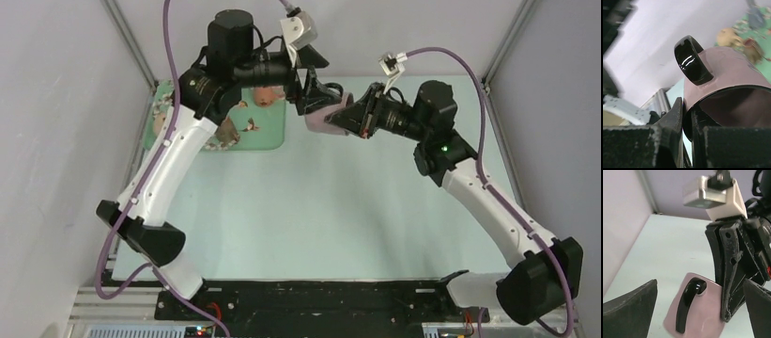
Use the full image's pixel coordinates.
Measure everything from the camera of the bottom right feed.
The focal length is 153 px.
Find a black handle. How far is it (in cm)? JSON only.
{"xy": [687, 304], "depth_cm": 17.3}
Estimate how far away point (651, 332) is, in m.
0.54
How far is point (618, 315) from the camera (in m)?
0.08
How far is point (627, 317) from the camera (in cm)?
9.3
